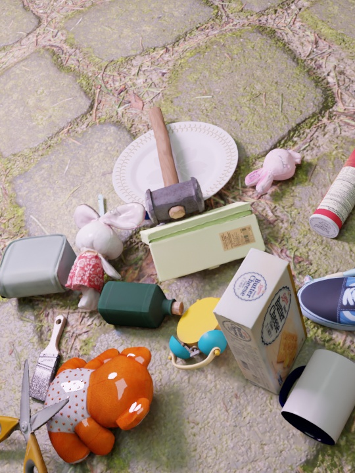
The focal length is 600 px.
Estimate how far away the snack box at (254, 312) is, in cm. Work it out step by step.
Edge pixels: (290, 267), (237, 362)
Physical size across the view ~ 14.6 cm
Apparent size = sqrt((290 - 237)**2 + (362 - 267)**2) = 109 px
Depth = focal length * physical size / apparent size = 600 * 14.6 / 109 = 80.4 cm
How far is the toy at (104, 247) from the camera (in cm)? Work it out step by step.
Edge pixels: (107, 211), (95, 309)
Physical size across the view ~ 16.9 cm
Apparent size = sqrt((107 - 95)**2 + (309 - 211)**2) = 99 px
Depth = focal length * physical size / apparent size = 600 * 16.9 / 99 = 102.4 cm
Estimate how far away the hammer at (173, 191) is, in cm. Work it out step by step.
Edge pixels: (151, 107), (181, 219)
Physical size across the view ~ 21.4 cm
Apparent size = sqrt((181 - 151)**2 + (219 - 107)**2) = 116 px
Depth = focal length * physical size / apparent size = 600 * 21.4 / 116 = 110.7 cm
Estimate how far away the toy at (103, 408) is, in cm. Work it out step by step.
Edge pixels: (104, 351), (104, 455)
Physical size across the view ~ 15.3 cm
Apparent size = 455 - 351 = 104 px
Depth = focal length * physical size / apparent size = 600 * 15.3 / 104 = 88.3 cm
